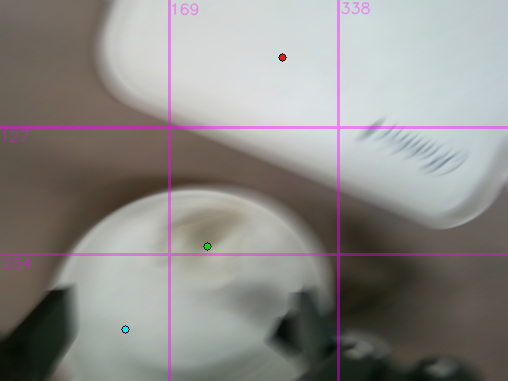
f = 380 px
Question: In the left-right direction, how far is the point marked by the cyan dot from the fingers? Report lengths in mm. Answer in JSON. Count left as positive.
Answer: {"left_mm": 52}

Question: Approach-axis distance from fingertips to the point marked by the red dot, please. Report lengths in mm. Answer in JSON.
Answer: {"result_mm": 95}

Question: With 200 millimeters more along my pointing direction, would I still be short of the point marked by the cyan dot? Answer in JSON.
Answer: {"result": false}

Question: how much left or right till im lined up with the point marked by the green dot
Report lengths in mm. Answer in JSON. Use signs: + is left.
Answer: {"left_mm": -10}

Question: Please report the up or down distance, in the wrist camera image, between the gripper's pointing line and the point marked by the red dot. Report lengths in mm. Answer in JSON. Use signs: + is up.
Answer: {"up_mm": 127}

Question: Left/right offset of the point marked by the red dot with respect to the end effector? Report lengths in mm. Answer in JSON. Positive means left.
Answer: {"left_mm": -60}

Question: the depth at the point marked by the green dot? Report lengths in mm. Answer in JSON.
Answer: {"result_mm": 265}

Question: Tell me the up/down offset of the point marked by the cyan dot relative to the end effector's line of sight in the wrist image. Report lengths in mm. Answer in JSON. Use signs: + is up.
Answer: {"up_mm": -70}

